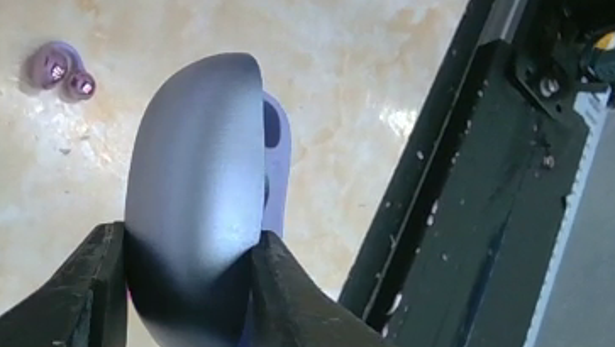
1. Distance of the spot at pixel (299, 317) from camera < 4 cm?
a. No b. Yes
a.
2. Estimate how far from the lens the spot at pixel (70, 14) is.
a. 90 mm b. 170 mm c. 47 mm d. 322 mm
d.
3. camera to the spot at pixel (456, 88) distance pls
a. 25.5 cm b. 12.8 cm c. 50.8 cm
c.
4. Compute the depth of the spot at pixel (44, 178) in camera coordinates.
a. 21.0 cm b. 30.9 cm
b.
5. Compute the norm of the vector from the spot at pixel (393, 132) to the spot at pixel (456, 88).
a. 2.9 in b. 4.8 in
a.
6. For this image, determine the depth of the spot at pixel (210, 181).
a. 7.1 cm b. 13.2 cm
b.
